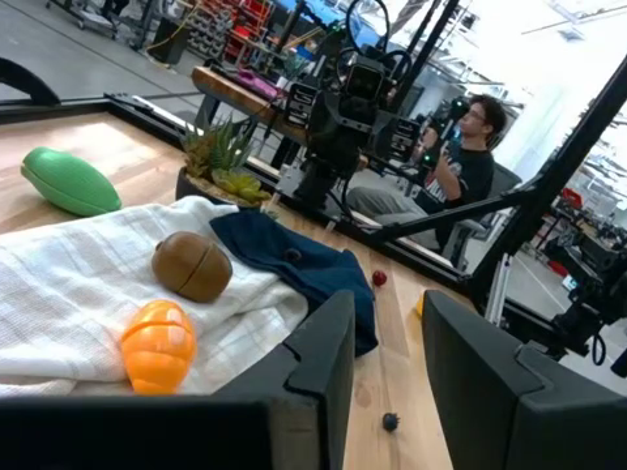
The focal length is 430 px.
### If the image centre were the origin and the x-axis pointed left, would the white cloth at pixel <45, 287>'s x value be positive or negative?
positive

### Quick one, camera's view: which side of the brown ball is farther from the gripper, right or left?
left

